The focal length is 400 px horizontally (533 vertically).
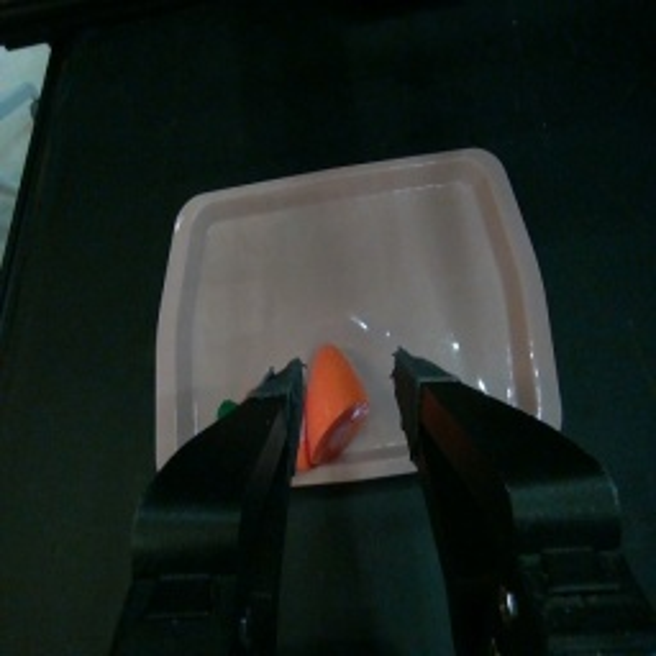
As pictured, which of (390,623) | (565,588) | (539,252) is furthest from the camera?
(539,252)

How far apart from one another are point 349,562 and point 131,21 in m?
0.385

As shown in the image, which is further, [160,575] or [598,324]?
[598,324]

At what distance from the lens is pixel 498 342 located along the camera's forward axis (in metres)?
0.224

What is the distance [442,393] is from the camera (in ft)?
0.354

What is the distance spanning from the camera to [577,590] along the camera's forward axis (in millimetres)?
67

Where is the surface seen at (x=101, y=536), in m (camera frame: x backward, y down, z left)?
(-0.209, 0.083, 0.120)

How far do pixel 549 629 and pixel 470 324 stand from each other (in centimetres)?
17.7

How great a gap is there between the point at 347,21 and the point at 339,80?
54mm

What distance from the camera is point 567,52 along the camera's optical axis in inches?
11.90

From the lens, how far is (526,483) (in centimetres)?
7.3

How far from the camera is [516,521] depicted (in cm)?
7.1

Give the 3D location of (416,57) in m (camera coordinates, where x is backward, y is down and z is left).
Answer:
(-0.313, -0.158, -0.068)

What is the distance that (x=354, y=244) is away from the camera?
0.837 ft

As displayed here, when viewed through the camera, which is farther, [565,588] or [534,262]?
[534,262]

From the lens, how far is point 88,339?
0.822 ft

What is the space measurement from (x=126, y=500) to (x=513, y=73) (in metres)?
0.337

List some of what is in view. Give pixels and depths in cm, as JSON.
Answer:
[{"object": "pale pink board", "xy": [352, 303], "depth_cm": 24.1}, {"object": "carrot", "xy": [334, 406], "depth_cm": 19.1}]
